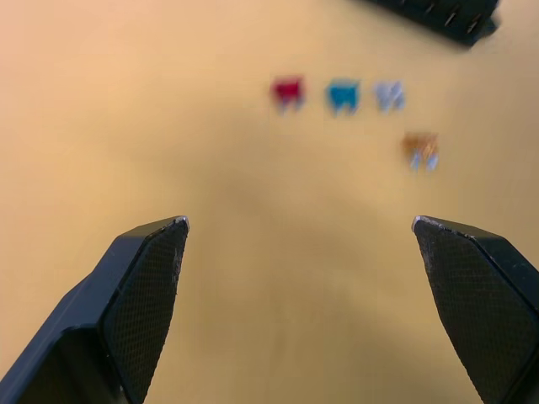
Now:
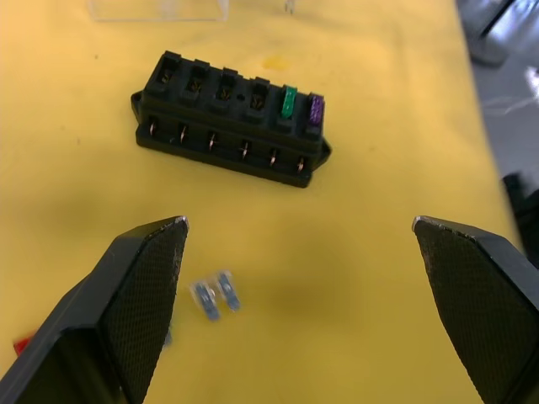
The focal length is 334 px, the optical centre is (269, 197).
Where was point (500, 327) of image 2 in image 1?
on the gripper
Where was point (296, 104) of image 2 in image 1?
out of view
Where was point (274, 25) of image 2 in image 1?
out of view
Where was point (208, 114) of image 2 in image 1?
out of view
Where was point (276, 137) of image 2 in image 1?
out of view
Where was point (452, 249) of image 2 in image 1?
on the gripper
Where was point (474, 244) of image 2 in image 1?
on the gripper
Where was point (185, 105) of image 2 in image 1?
out of view
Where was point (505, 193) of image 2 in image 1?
out of view
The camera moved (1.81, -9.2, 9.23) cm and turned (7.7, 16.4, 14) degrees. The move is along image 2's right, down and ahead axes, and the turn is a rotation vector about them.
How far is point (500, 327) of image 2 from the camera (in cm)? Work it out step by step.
Same point in image 1: it moves with the camera, so can't triangulate
Estimated depth ~ 6.5 cm
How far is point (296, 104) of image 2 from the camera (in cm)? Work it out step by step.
Same point in image 1: out of view, so can't triangulate
Estimated depth ~ 16.1 cm
